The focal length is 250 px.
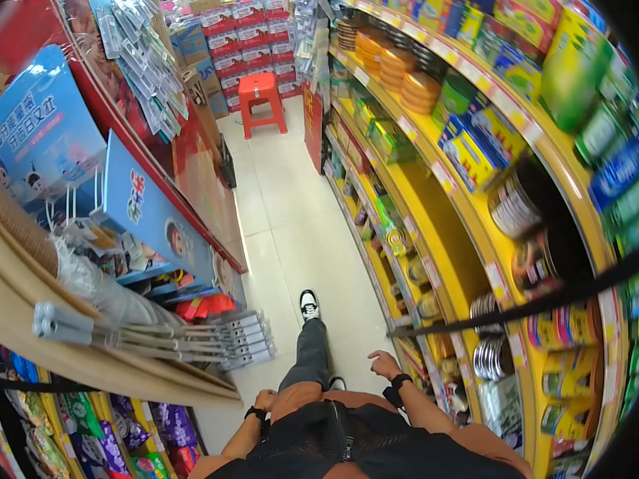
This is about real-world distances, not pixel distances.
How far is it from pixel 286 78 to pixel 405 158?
1.54 metres

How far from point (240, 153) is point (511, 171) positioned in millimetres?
1742

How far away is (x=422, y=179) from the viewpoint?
0.85m

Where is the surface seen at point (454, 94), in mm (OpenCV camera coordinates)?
(344, -351, 461)

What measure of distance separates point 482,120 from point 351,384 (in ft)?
5.58

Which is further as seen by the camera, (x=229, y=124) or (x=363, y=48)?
(x=229, y=124)

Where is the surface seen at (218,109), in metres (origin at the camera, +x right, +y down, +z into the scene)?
(-0.846, -1.123, 1.766)

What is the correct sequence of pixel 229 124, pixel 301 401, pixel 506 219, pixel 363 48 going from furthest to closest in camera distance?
pixel 229 124 → pixel 363 48 → pixel 301 401 → pixel 506 219

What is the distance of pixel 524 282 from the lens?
1.283ft

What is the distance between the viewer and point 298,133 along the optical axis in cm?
182.1

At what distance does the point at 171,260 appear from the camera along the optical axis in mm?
620

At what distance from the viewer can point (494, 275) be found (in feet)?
1.46

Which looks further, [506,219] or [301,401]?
[301,401]

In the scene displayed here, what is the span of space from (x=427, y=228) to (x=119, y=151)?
0.87 metres

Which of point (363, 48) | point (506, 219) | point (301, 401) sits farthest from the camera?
point (363, 48)

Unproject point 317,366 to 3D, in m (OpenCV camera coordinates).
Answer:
(0.001, 0.408, 0.713)

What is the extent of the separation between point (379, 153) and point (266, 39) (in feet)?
4.90

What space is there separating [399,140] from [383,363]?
706mm

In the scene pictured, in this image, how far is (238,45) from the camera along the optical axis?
52.73 inches

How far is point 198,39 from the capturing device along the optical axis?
3.742 feet

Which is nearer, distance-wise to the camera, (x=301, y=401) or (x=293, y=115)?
(x=301, y=401)

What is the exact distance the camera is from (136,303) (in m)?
0.59

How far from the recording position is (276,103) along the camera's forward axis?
64.26 inches
